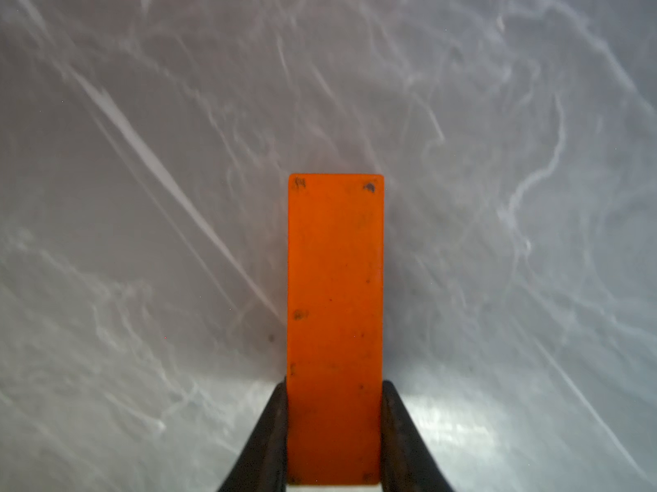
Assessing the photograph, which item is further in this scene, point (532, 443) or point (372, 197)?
point (532, 443)

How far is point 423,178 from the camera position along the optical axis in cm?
9.4

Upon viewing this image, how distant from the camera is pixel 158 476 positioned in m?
0.117

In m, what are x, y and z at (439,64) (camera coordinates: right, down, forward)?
(0.037, -0.056, 0.089)

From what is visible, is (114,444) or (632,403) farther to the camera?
(114,444)

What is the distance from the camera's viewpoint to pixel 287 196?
99 millimetres

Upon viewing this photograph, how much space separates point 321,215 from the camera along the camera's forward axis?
0.268 feet

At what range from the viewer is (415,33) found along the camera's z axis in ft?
0.291

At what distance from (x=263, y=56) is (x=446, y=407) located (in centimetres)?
13.5

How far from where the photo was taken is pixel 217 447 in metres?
0.113

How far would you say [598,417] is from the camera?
0.321 feet

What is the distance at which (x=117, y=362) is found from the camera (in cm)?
11.3

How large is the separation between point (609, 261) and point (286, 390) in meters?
0.115

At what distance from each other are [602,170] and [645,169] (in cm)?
1.3

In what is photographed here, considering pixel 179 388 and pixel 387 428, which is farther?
pixel 179 388

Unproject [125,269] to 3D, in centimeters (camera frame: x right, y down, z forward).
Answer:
(-7.7, 0.8, 10.8)

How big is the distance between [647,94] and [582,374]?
0.294 ft

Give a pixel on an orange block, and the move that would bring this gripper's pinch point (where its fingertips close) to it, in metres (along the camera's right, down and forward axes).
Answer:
(336,277), offset (0.000, -0.040, -0.014)
